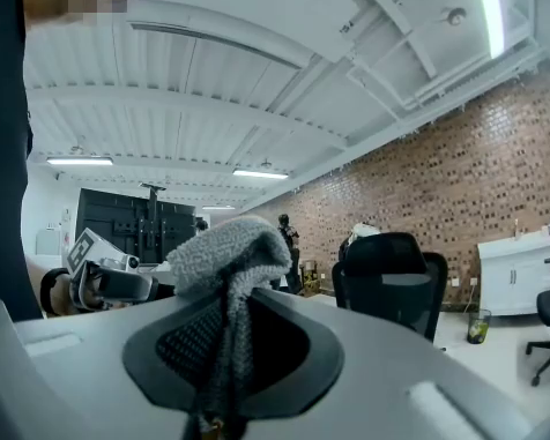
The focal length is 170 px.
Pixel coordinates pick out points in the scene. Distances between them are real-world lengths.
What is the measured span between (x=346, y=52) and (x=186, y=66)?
56.71 inches

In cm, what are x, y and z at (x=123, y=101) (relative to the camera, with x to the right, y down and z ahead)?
(-152.5, -121.6, 111.5)

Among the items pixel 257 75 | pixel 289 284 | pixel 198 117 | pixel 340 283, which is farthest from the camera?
pixel 289 284

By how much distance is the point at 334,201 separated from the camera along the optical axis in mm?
3351

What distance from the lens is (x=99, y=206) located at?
1.016m

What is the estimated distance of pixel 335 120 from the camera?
2.456 metres

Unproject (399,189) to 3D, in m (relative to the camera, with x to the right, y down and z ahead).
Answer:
(1.854, -0.395, 2.381)

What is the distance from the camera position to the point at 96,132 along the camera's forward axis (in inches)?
59.51

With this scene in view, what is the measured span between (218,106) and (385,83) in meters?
1.881

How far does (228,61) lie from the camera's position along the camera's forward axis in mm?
1216

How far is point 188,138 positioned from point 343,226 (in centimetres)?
307.4

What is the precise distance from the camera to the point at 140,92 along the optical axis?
3.887 feet

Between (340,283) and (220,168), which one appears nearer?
(340,283)

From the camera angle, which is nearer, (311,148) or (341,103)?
(341,103)

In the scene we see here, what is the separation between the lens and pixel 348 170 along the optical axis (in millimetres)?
3072

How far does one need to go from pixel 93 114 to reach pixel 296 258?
3407 millimetres

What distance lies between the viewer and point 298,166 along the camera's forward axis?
3.969 metres
